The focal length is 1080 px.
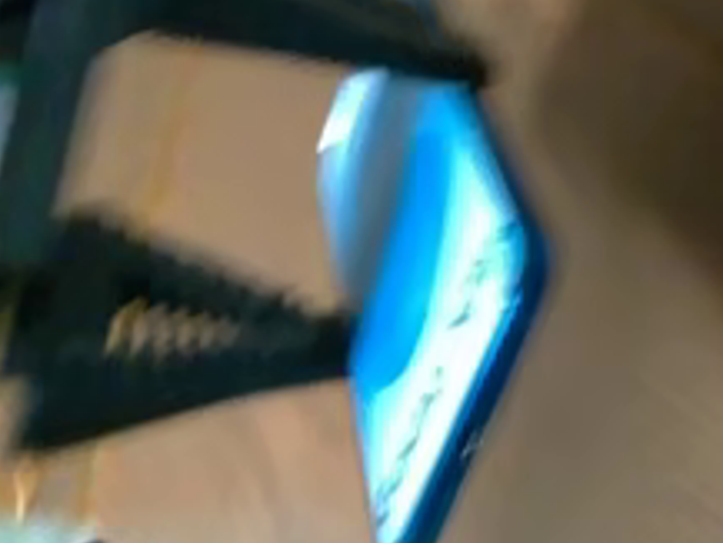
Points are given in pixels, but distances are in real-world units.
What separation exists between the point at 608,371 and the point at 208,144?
1.595 ft

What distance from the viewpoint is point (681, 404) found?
0.257m

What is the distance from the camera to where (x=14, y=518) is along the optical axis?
903 millimetres

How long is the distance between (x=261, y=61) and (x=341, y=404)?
0.864 feet

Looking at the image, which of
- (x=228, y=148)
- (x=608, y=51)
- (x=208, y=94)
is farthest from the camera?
(x=208, y=94)

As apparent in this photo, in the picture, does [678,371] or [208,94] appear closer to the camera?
[678,371]

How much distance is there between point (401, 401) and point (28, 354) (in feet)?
0.259

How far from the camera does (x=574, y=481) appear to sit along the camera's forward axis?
0.295m

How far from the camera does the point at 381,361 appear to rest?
239 millimetres

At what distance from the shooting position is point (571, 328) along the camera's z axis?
0.307 m

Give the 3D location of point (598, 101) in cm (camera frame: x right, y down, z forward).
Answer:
(6.9, -5.0, 31.1)

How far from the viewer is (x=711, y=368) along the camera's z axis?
24.8cm

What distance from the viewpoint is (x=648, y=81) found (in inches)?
11.34

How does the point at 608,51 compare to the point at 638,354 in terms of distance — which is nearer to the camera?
the point at 638,354

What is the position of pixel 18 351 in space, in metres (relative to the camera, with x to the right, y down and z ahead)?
(-0.068, 0.016, 0.245)

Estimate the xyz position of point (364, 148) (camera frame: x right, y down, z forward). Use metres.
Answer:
(0.002, -0.032, 0.284)

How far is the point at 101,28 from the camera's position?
0.182 metres

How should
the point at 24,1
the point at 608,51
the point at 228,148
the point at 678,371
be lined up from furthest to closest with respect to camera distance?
the point at 228,148, the point at 608,51, the point at 678,371, the point at 24,1

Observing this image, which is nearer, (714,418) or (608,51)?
(714,418)

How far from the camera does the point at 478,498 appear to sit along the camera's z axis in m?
0.343

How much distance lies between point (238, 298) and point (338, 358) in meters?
0.028

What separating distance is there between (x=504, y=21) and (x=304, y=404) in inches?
8.08

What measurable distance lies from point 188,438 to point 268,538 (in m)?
0.160
